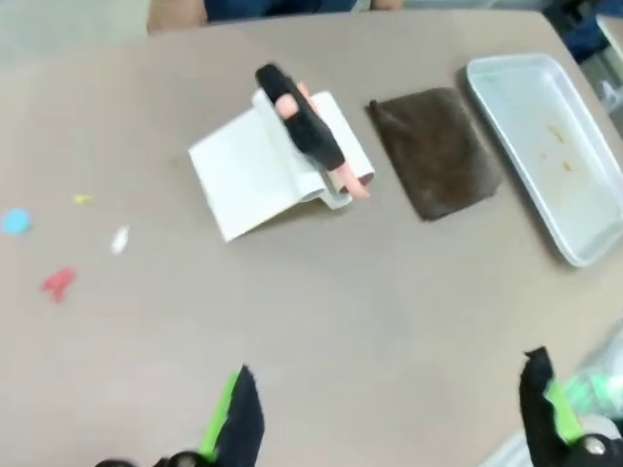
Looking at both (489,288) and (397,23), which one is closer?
(489,288)

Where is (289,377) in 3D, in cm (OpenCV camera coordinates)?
(-2.1, 13.3, 42.9)

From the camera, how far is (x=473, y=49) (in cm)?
73.1

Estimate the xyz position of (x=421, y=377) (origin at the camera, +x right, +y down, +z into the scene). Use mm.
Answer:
(114, 153, 481)

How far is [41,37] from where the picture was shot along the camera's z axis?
4.285 ft

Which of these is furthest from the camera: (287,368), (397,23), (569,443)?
(397,23)

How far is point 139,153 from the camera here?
0.447m

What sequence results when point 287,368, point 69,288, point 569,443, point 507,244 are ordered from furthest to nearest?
point 507,244 > point 287,368 > point 69,288 > point 569,443

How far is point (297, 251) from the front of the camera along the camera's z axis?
479 millimetres

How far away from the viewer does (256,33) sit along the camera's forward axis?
55.8 centimetres

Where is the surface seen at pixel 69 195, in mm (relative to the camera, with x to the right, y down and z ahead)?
(-225, -33, 405)

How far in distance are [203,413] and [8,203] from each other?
10.11 inches

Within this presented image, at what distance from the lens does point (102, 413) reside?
13.90 inches

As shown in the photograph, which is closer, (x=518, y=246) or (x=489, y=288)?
(x=489, y=288)

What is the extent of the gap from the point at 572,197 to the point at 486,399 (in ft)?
1.269

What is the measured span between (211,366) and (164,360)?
42 millimetres

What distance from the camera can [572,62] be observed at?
2.896ft

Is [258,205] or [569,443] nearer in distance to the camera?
[569,443]

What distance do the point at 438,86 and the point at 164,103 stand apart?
392mm

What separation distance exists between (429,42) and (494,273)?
0.369m

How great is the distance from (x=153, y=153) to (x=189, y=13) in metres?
0.244

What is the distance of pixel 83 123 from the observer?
1.421 ft

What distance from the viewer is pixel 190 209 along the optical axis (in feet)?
1.475
